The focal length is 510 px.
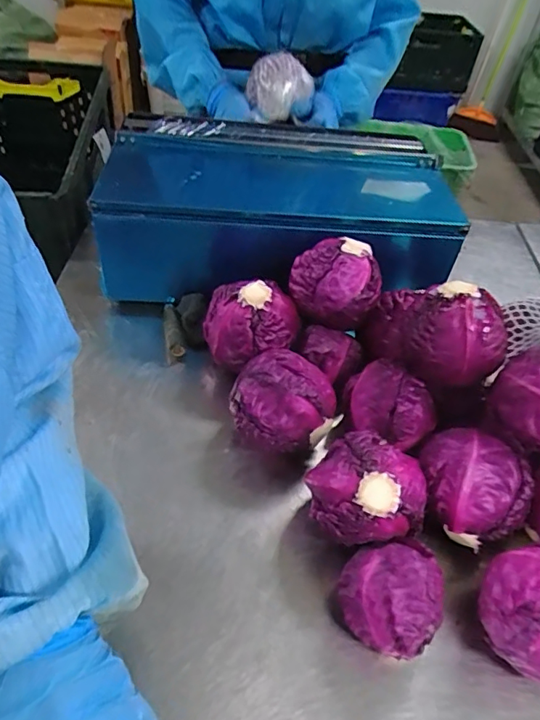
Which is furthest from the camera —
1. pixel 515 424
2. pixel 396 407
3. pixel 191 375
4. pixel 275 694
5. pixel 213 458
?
pixel 191 375

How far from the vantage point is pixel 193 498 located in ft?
1.847

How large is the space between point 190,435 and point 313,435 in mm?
156

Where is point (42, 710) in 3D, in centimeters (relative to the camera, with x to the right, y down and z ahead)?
(-13.1, 20.2, 29.3)

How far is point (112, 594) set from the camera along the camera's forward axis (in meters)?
0.322

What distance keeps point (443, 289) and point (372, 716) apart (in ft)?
1.332

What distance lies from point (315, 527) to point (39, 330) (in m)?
0.358

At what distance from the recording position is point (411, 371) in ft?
1.867

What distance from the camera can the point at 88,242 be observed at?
2.882ft

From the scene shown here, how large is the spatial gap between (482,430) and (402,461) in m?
0.106

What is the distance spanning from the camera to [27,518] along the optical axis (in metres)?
0.340

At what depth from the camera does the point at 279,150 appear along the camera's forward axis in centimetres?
78.5

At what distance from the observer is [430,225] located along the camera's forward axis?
687 mm

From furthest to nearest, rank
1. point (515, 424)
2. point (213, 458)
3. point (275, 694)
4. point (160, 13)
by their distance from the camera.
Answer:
point (160, 13), point (213, 458), point (515, 424), point (275, 694)

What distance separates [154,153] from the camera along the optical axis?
2.568 ft

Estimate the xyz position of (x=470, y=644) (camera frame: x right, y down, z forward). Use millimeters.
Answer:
(193, 275, 492)

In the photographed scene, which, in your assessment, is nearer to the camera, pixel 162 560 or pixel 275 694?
pixel 275 694

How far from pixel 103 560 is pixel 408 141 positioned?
2.587 feet

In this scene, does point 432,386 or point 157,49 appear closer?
point 432,386

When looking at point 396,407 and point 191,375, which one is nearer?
point 396,407

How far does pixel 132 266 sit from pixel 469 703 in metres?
0.634

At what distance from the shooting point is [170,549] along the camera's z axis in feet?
1.700

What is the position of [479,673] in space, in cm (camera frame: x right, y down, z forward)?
(19.6, 29.3, 47.7)
